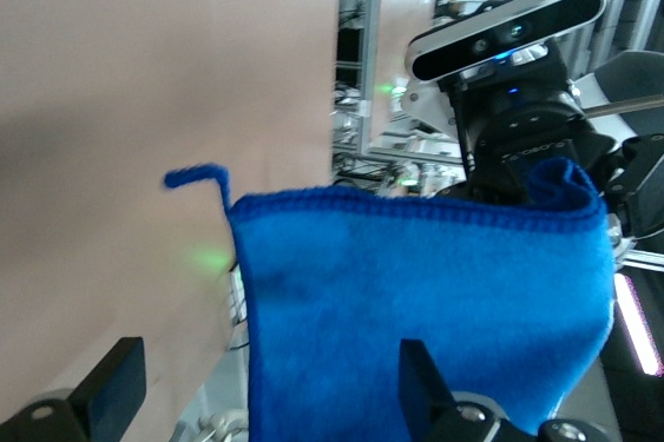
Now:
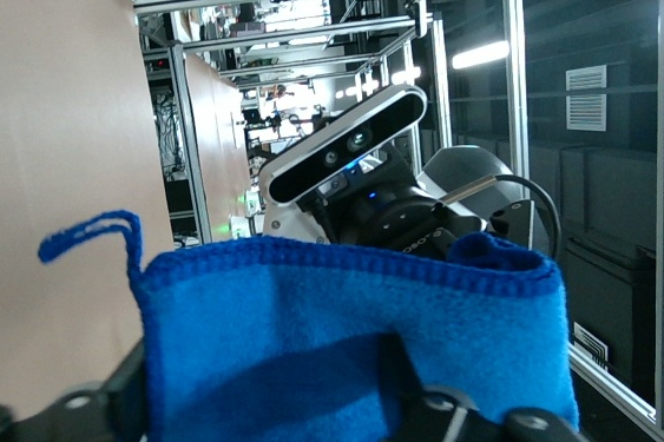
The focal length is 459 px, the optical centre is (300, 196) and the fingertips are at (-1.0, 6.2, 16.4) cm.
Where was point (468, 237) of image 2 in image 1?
[552, 164]
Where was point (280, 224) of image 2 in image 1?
[418, 98]
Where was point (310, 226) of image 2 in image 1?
[444, 107]
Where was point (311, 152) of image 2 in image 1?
[461, 37]
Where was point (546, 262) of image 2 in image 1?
[594, 203]
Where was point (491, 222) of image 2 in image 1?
[622, 146]
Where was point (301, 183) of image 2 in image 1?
[444, 65]
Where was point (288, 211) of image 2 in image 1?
[428, 88]
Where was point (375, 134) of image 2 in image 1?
[536, 29]
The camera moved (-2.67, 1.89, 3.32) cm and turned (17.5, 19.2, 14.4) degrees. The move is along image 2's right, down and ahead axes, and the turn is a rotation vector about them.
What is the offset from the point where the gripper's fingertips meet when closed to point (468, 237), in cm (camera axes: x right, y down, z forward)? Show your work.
Match in image 1: (552, 164)
Lens distortion: small
With the camera's turn undone = (552, 164) rotated by (-17.5, -19.2, -14.4) degrees = (382, 264)
Disparity in x = 382 - 468 = -86 px
Pixels from centre = 382 - 300 = 82 px
Depth = (focal length * move right - pixels from centre * move ahead) / disparity = (459 * (-2.67) - 82 * 3.32) / (-86) = (-1225.53 - 272.24) / (-86) = -1497.77 / (-86) = 17.4 cm
Right of the camera = (x - centre x) * depth / focal length = (468 - 300) * 17.4 / 459 = 6.4 cm
Down from the camera = (y - centre y) * depth / focal length = (237 - 196) * 17.4 / 459 = 1.6 cm
From the fingertips = (right, down, depth) - fingertips = (6.4, 1.6, 17.4) - (-1.0, 6.2, 16.4) = (7.4, -4.6, 1.0) cm
Between the fingers? no
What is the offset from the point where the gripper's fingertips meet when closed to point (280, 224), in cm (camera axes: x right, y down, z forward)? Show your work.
Match in image 1: (418, 98)
Lens distortion: small
With the camera's turn undone = (418, 98) rotated by (-17.5, -19.2, -14.4) degrees = (252, 234)
Disparity in x = 252 - 280 = -28 px
Pixels from centre = 252 - 300 = -48 px
Depth = (focal length * move right - pixels from centre * move ahead) / disparity = (459 * (-2.67) - (-48) * 3.32) / (-28) = (-1225.53 - (-159.36)) / (-28) = -1066.17 / (-28) = 38.1 cm
Right of the camera = (x - centre x) * depth / focal length = (280 - 300) * 38.1 / 459 = -1.7 cm
Down from the camera = (y - centre y) * depth / focal length = (224 - 196) * 38.1 / 459 = 2.3 cm
From the fingertips = (right, down, depth) - fingertips = (-1.7, 2.3, 38.1) - (-1.0, 6.2, 16.4) = (-0.7, -3.9, 21.7) cm
Between the fingers? no
